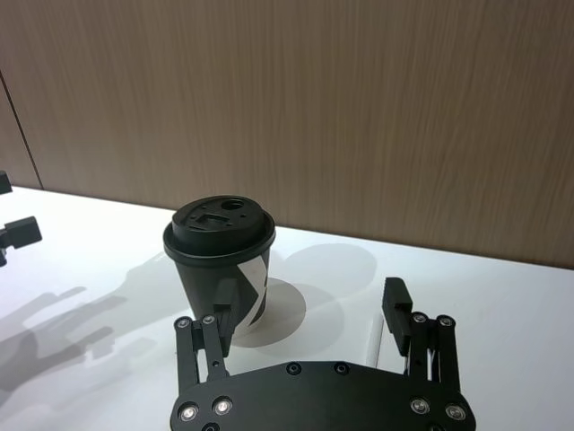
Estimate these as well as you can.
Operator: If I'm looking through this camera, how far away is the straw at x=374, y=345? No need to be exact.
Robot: 30 cm
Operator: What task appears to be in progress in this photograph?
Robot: A robotic gripper appears to be approaching a dark, lidded cup on a white table.
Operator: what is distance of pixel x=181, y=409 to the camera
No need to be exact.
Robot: 10 cm
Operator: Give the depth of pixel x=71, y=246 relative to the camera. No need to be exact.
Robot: 45 cm
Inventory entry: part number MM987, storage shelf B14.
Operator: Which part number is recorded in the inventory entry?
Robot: The recorded part number is MM987.
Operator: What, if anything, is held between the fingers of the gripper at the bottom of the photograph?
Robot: Nothing appears to be held.
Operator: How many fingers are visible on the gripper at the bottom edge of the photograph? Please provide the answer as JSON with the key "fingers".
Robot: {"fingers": 2}
